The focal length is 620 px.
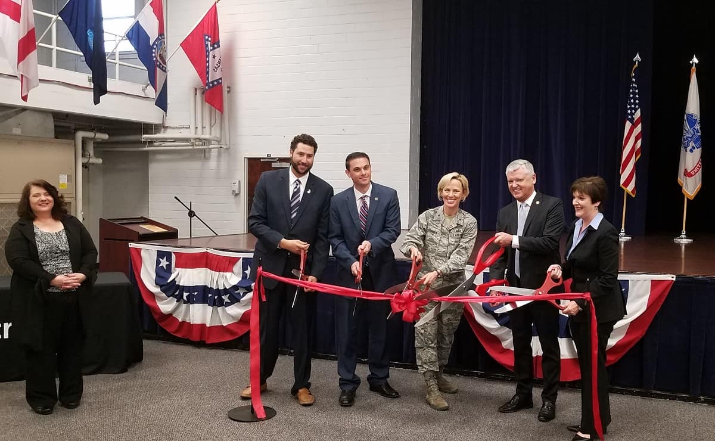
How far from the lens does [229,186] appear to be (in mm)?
8156

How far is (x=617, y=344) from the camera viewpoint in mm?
3768

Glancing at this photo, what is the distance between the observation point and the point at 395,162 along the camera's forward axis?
23.8 ft

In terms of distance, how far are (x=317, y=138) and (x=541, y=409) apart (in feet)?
16.5

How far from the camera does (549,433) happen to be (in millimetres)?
3090

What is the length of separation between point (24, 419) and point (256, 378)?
1.23 metres

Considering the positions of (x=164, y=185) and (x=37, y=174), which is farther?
(x=164, y=185)

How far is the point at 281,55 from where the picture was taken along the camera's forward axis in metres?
7.78

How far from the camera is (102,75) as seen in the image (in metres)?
6.34

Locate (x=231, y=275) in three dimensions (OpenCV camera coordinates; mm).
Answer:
(-975, 426, 4770)

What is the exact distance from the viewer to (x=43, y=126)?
7.22 meters

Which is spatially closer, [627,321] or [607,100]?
[627,321]

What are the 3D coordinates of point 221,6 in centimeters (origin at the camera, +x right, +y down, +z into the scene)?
(-178, -281, 808)

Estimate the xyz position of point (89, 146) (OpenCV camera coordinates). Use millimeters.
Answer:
(-3576, -983, 8234)

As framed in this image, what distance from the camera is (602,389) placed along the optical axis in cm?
295

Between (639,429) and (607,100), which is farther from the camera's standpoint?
(607,100)

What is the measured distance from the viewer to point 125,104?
7.79 metres

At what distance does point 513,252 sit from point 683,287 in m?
1.14

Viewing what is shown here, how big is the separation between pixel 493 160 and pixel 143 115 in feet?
15.0

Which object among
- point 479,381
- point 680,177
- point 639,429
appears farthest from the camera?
point 680,177

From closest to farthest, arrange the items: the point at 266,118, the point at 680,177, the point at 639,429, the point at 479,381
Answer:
1. the point at 639,429
2. the point at 479,381
3. the point at 680,177
4. the point at 266,118

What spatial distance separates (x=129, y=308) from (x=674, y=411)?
3.51 m

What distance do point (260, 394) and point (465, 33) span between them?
17.9 feet
